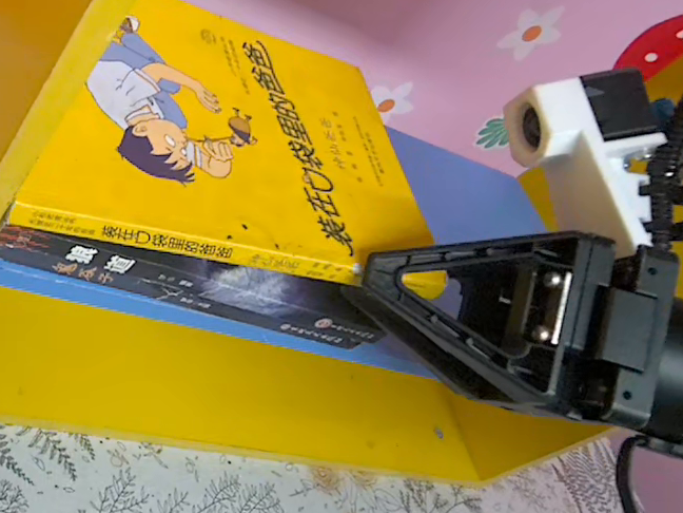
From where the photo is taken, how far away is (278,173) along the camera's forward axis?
0.344 metres

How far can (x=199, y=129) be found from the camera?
1.074ft

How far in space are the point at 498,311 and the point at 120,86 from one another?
204mm

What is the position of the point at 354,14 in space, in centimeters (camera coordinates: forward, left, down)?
(74.7, -0.6, -22.2)

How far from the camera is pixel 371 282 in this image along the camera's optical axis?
33.5cm

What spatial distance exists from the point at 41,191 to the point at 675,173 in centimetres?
25.8

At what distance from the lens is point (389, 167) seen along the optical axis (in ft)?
1.332

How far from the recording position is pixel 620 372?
32.3 cm

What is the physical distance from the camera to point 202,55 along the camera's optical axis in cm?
35.9

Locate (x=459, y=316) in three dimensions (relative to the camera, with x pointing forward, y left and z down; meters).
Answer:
(0.388, -0.049, 0.027)

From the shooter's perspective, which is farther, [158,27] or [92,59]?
[158,27]

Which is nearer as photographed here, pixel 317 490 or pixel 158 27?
pixel 158 27

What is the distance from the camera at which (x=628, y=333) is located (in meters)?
0.325

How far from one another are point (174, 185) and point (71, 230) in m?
0.052

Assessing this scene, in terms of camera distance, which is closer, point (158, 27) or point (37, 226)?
point (37, 226)

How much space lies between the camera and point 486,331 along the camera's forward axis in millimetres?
388

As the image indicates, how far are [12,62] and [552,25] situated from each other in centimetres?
70.5

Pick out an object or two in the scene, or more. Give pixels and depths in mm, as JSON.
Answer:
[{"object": "dark book", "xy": [184, 283], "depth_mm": 313}]
